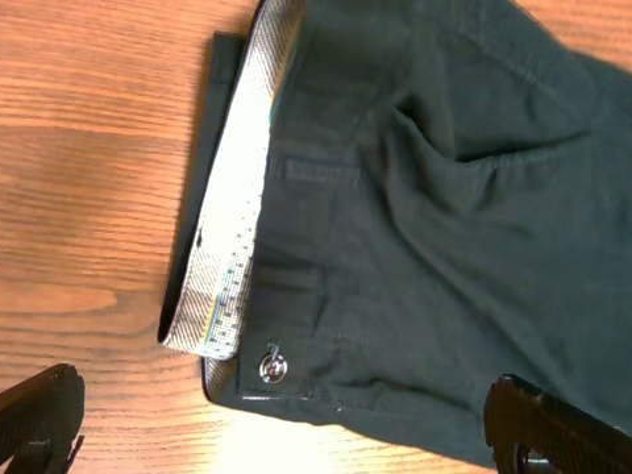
- Please report the distance between the fingertips and the black garment at (479, 252).
A) 5.1 cm
B) 22.9 cm
C) 10.8 cm
D) 48.6 cm
- B
